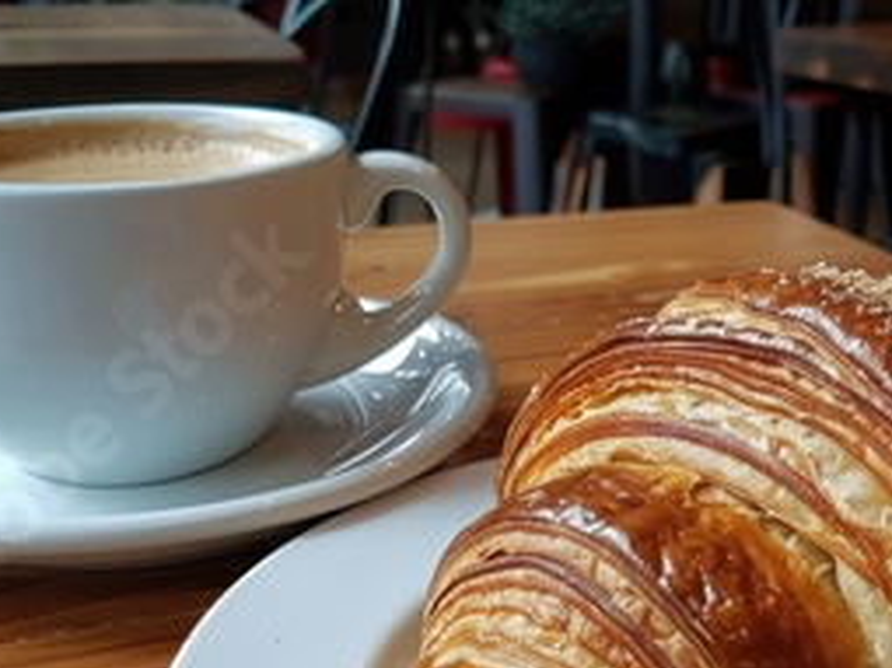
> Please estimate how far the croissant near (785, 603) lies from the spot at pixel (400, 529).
101 mm
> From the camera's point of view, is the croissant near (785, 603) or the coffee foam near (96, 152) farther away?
the coffee foam
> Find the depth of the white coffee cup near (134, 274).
399 mm
